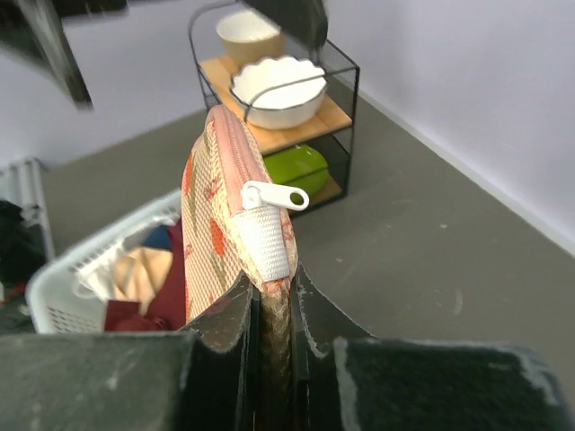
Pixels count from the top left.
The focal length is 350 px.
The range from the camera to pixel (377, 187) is 65 centimeters.
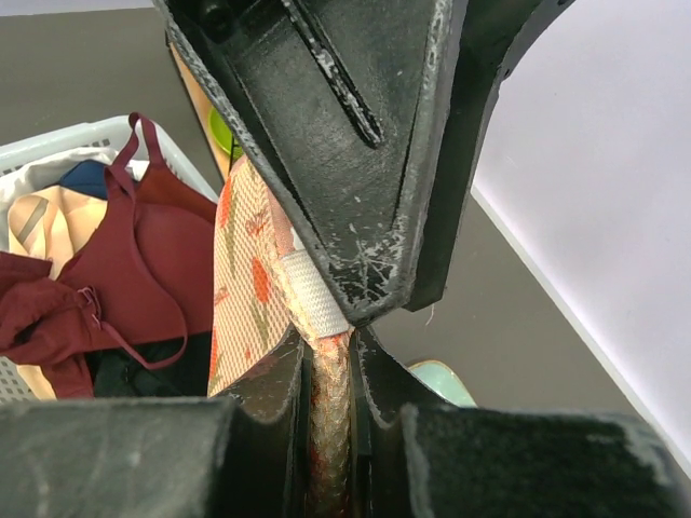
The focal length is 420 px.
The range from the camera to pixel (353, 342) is 12 centimeters.
